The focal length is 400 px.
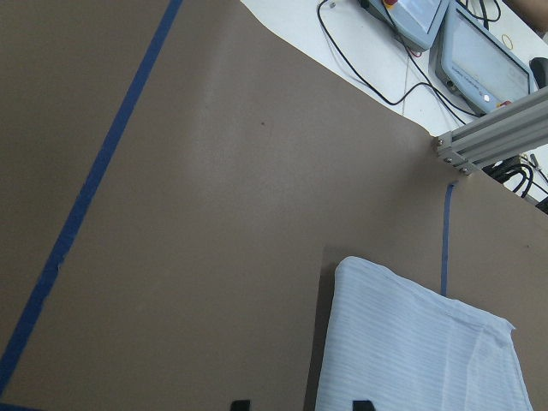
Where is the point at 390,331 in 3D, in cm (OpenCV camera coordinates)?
(11.6, 12.4, 39.9)

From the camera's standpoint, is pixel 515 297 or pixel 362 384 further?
pixel 515 297

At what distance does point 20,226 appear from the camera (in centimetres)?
27.1

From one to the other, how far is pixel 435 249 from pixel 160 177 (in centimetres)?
33.9

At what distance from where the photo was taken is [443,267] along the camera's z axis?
0.49 metres

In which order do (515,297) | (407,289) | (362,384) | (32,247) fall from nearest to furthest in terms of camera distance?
(32,247)
(362,384)
(407,289)
(515,297)

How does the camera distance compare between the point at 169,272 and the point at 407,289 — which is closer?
the point at 169,272

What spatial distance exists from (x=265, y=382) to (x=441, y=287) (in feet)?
0.85

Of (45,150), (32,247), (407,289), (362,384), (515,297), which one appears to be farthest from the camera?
(515,297)

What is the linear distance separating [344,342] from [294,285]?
0.07 meters

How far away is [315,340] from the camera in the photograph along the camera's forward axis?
370mm

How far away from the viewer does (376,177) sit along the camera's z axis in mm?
466

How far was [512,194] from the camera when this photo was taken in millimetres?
613

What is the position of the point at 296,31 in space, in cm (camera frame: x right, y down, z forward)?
(3.4, -27.4, 61.7)

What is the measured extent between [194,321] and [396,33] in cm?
67.3

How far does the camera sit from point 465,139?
1.627ft

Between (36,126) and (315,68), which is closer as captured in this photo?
(36,126)

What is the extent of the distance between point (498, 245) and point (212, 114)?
17.31 inches

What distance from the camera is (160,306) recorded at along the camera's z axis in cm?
30.5

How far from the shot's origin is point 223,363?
0.32 m

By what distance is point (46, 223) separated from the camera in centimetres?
27.9

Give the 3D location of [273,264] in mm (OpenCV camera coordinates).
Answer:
(-1, 52, 366)

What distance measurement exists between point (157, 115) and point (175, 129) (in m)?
0.02
